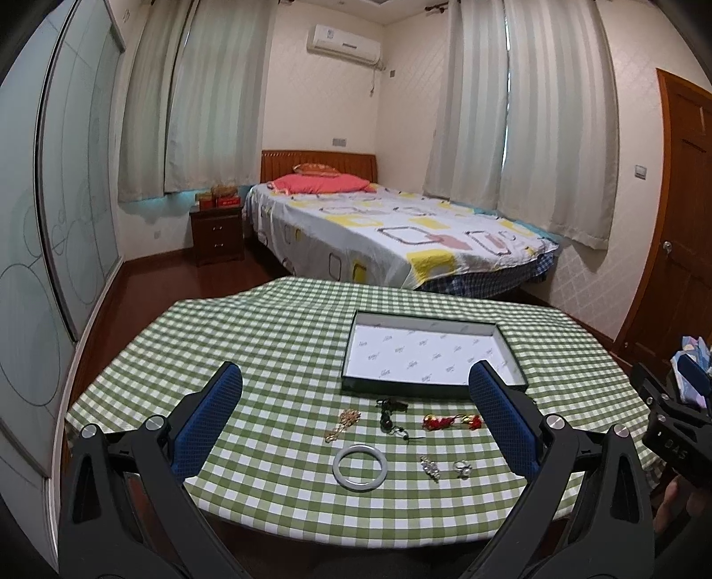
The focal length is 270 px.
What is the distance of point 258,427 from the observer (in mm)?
339

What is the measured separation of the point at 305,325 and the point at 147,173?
2.236 m

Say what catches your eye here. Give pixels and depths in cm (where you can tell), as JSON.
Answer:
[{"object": "empty tray", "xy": [434, 383]}, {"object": "checked tabletop", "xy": [276, 339], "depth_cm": 53.7}, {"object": "pale bangle", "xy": [359, 468]}]

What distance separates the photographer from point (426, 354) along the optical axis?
52.1 centimetres

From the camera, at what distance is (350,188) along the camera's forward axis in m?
2.350

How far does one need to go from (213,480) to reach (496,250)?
136.0 centimetres

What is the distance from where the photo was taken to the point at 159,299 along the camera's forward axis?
60.81 inches

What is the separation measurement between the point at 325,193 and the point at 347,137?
1055mm

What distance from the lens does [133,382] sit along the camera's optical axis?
35.3 centimetres

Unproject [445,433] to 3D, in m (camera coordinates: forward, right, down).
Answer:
(0.350, 0.131, 0.215)

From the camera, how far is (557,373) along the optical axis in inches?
18.04

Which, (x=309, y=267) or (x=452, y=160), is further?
(x=452, y=160)

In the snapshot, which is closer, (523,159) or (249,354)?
(249,354)

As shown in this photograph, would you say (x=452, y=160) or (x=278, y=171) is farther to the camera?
(x=278, y=171)

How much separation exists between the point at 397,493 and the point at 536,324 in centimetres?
60.8

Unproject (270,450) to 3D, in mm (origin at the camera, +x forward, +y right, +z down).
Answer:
(306, -115, 217)

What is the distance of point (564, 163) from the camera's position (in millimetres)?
1293

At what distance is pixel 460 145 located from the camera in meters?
1.929
